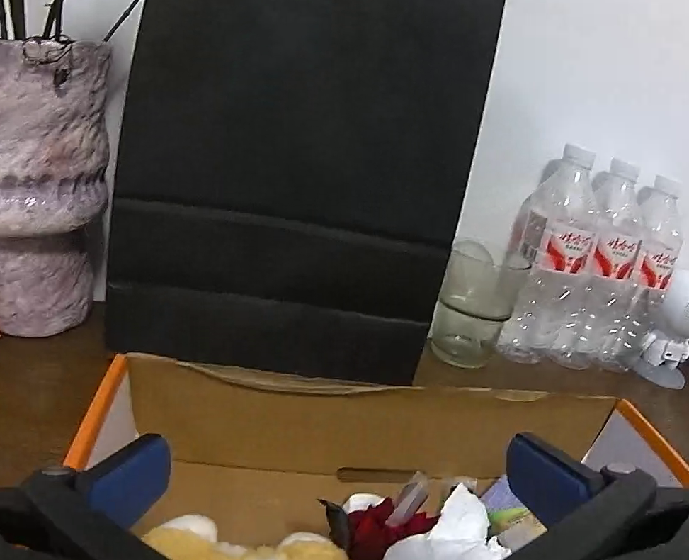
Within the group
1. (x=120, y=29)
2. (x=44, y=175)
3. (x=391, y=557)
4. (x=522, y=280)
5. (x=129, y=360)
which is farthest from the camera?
(x=522, y=280)

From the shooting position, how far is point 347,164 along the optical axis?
0.368m

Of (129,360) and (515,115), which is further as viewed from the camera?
(515,115)

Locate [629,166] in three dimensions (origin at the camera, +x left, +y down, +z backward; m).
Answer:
(-0.290, -0.119, -0.477)

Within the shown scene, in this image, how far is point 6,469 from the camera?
0.252 meters

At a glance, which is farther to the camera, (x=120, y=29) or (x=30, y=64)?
(x=120, y=29)

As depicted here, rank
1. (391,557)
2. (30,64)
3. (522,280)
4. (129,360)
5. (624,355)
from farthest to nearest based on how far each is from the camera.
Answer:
(624,355) > (522,280) > (30,64) > (129,360) > (391,557)

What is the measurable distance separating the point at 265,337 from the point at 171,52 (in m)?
0.223

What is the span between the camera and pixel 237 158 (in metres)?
0.359

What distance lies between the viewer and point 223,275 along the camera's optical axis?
0.384m

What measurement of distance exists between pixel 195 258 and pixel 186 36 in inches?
6.32

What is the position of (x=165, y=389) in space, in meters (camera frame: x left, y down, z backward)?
(0.100, 0.061, -0.280)

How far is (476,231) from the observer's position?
1.730 ft

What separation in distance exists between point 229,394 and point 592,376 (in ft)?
1.357

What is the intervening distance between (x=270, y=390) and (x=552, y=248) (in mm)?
318

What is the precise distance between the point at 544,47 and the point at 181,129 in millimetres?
351

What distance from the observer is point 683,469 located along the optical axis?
10.12 inches

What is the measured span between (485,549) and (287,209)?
0.878 feet

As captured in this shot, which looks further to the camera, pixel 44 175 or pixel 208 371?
pixel 44 175

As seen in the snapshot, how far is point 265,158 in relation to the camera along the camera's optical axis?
36.2cm

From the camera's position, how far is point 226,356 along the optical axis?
15.86 inches

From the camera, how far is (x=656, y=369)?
21.51 inches

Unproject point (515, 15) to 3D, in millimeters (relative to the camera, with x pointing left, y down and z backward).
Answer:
(-163, -255, -444)
